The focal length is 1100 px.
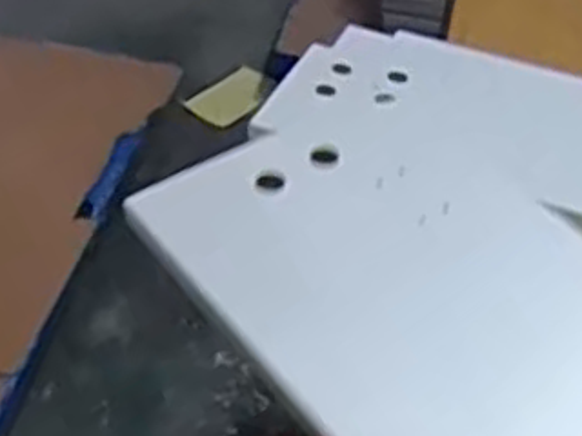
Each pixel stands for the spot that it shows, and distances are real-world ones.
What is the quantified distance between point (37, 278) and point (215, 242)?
5.734 feet

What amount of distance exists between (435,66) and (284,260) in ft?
0.89

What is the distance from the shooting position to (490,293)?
56.3cm

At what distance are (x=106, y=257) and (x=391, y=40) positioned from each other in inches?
44.82

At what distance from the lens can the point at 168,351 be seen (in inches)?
67.79

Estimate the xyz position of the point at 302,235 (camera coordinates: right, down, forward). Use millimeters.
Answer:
(6, 9, 543)

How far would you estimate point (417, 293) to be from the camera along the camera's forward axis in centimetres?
56.9

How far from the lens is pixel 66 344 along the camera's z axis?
173.3cm

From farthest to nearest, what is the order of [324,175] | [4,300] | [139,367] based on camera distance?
[4,300] > [139,367] > [324,175]

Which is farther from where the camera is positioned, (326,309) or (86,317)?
(86,317)

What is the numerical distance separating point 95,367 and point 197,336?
0.17 m

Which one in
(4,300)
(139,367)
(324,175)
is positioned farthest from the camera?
(4,300)

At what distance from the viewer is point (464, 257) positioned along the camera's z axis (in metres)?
0.56

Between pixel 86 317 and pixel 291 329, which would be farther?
pixel 86 317

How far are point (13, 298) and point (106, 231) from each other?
1.520 feet

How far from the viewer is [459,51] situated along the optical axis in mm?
778

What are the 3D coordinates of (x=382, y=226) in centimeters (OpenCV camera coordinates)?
(4.6, 0.4, 55.0)

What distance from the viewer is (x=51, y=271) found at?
2.22m

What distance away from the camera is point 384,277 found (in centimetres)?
56.1

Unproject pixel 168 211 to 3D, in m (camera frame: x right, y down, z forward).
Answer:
(-0.058, -0.003, 0.521)

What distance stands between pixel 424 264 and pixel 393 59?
0.804 feet

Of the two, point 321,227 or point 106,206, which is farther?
point 106,206

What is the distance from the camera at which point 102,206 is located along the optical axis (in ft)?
6.01
